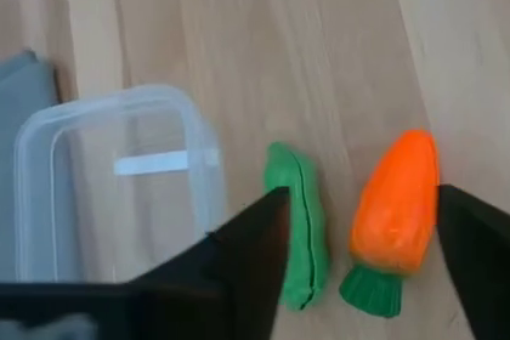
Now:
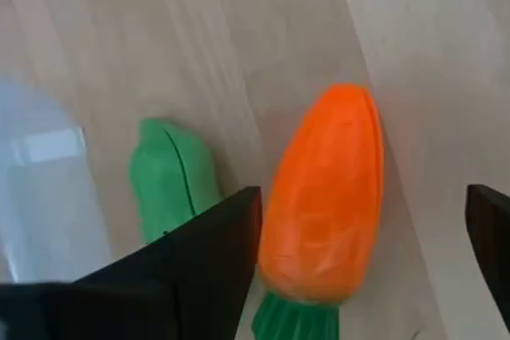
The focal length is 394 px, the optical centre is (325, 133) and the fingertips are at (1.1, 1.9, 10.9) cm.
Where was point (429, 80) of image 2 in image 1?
[472, 133]
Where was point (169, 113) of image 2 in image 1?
[288, 141]
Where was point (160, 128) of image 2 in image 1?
[287, 149]
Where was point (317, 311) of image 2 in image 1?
[391, 281]
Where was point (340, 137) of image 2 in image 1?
[411, 163]
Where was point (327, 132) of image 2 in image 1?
[403, 162]
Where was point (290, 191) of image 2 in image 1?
[375, 199]
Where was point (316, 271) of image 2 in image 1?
[393, 249]
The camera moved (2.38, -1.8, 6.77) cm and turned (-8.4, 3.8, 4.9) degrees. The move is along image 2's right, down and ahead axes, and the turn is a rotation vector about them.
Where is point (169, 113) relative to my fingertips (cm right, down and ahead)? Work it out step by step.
Match in image 1: (288, 141)
Lens distortion: small
Without the rotation = (288, 141) rotated by (8.4, -3.8, -4.9) degrees = (259, 87)
Shift in x = 259 - 169 = 90 px
Pixels from centre = 259 - 325 = -66 px
Depth = (focal length · move right - pixels from centre · move ahead) / shift = (394 · 2.38 - (-66) · 6.77) / 90 = (937.72 - (-446.82)) / 90 = 1384.54 / 90 = 15.4 cm
Right of the camera = (x - centre x) · depth / focal length = (169 - 325) · 15.4 / 394 = -6.1 cm
Down from the camera = (y - centre y) · depth / focal length = (113 - 133) · 15.4 / 394 = -0.8 cm
From the fingertips = (right, down, depth) - fingertips = (-6.1, -0.8, 15.4) - (1.1, 1.9, 10.9) = (-7.2, -2.7, 4.5) cm
Would the fingertips close on that exact spot? no
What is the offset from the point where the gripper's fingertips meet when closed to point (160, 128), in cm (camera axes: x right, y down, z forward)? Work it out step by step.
Match in image 1: (287, 149)
Lens distortion: small
Without the rotation = (287, 149) rotated by (8.4, -3.8, -4.9) degrees = (259, 95)
Shift in x = 259 - 160 = 99 px
Pixels from centre = 259 - 325 = -66 px
Depth = (focal length · move right - pixels from centre · move ahead) / shift = (394 · 2.38 - (-66) · 6.77) / 99 = (937.72 - (-446.82)) / 99 = 1384.54 / 99 = 14.0 cm
Right of the camera = (x - centre x) · depth / focal length = (160 - 325) · 14.0 / 394 = -5.9 cm
Down from the camera = (y - centre y) · depth / focal length = (128 - 133) · 14.0 / 394 = -0.2 cm
From the fingertips = (right, down, depth) - fingertips = (-5.9, -0.2, 14.0) - (1.1, 1.9, 10.9) = (-7.0, -2.1, 3.1) cm
Would the fingertips close on that exact spot? no
